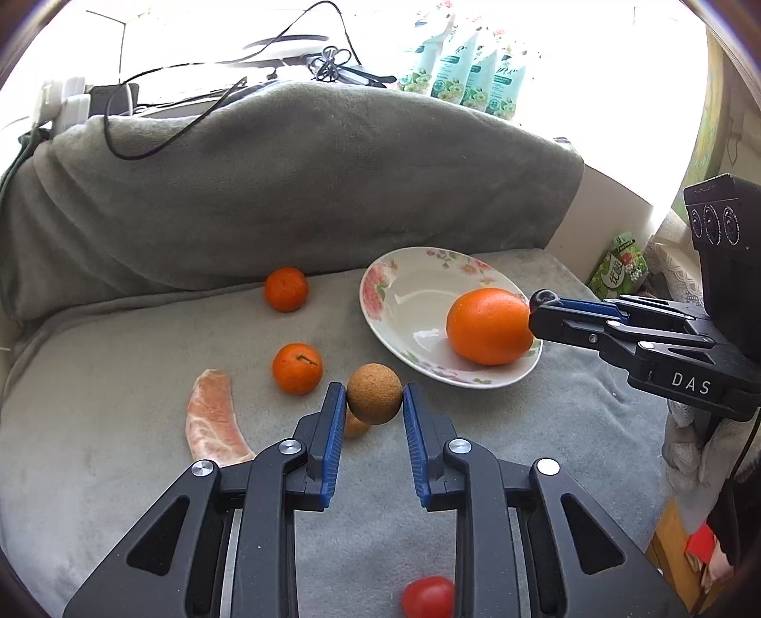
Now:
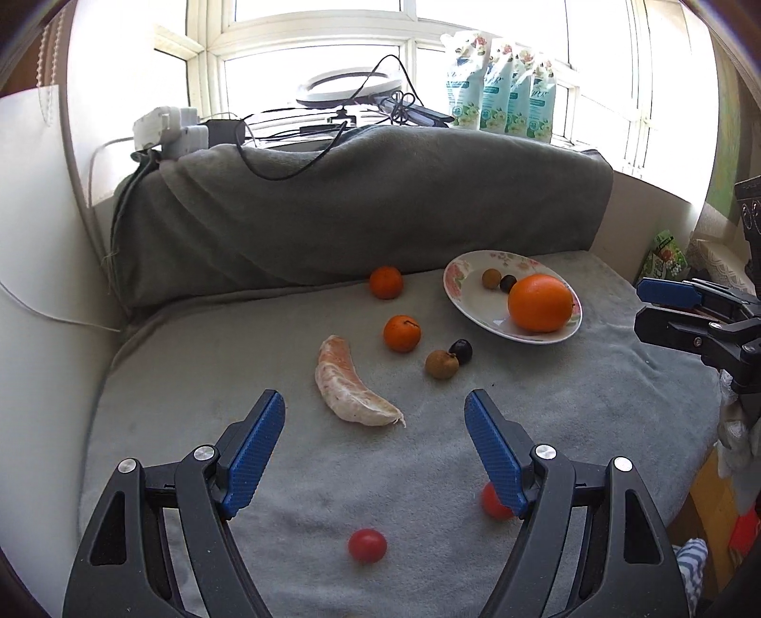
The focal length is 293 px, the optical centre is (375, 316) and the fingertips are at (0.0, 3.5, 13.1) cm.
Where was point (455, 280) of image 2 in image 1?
[377, 288]
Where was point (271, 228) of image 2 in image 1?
[141, 222]
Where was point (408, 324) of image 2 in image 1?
[302, 361]
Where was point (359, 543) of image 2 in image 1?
out of view
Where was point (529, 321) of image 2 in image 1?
[475, 350]
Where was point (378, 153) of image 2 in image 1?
[278, 115]
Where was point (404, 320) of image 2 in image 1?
[298, 354]
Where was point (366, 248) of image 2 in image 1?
[262, 244]
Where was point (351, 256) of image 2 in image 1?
[244, 254]
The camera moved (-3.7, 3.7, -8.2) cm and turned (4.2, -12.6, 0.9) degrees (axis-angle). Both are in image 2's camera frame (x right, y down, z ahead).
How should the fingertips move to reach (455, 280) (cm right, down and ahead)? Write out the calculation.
In image 1: (377, 288)
Lens distortion: small
Corrected for the turn = (377, 288) rotated by (-4.2, 12.6, -0.9) degrees = (442, 309)
Disparity in y = 309 - 280 = 29 px
Pixels from centre = 309 - 316 = -7 px
Depth = (focal length * move down - pixels from centre * move ahead) / disparity = (293 * 3.7 - (-7) * (-8.2)) / 29 = (1084.1 - 57.4) / 29 = 1026.7 / 29 = 35.4 cm
Right of the camera ≈ 10.1 cm
Down from the camera ≈ -4.5 cm
From the fingertips = (right, down, depth) - fingertips = (10.1, -4.5, 35.4) - (0.0, 3.5, 13.1) = (10.1, -8.0, 22.3) cm
Is that point where the fingertips would close? no
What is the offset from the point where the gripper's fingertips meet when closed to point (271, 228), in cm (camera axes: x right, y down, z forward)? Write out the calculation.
In image 1: (141, 222)
Lens distortion: too large to triangulate
Depth by eye ≈ 30.5 cm
Right of the camera ≈ -11.6 cm
Down from the camera ≈ -9.8 cm
From the fingertips = (right, down, depth) - fingertips = (-11.6, -9.8, 30.5) - (0.0, 3.5, 13.1) = (-11.6, -13.3, 17.4) cm
Is that point where the fingertips would close? no
